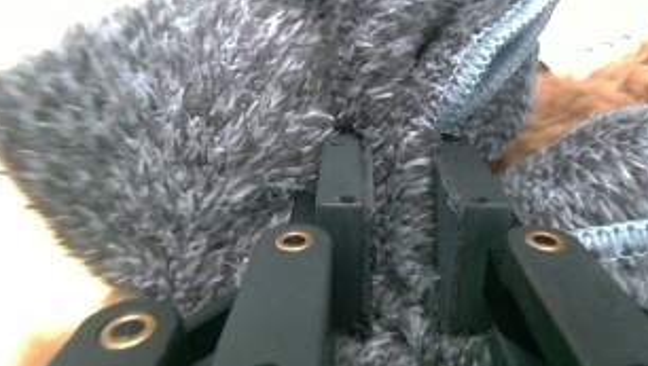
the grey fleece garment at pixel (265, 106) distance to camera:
11 cm.
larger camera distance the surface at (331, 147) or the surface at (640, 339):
The surface at (331, 147).
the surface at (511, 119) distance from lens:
11 cm.
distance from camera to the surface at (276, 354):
5 cm.
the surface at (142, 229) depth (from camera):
11 cm.
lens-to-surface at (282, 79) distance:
11 cm.
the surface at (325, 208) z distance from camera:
8 cm.
